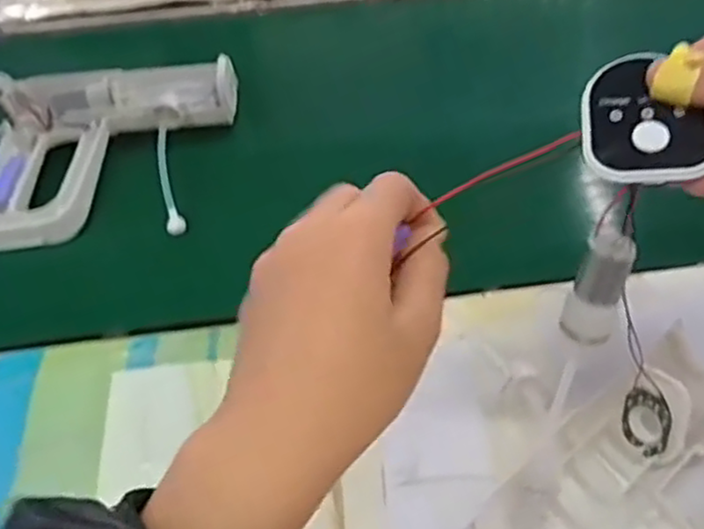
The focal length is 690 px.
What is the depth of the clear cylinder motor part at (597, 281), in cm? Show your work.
Edges: (615, 231), (579, 343)
Actual span: about 5.9 cm
Span in pixels = sqrt((615 - 579)^2 + (343 - 231)^2) = 118 px
Distance = focal length * actual span / span in pixels = 690 * 5.9 / 118 = 34.5 cm
